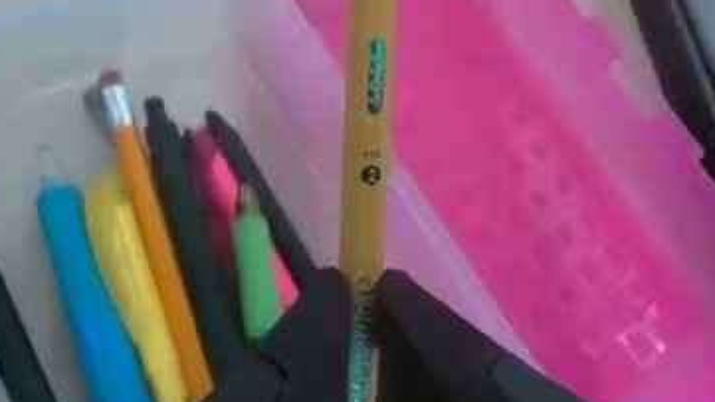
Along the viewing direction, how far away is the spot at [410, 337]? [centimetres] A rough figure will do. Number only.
8

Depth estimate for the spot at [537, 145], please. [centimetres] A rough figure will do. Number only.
28

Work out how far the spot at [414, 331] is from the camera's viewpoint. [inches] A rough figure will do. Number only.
3

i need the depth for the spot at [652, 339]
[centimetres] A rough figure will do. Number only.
27

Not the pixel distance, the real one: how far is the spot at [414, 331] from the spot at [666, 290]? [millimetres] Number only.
233

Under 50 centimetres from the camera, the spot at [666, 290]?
Yes

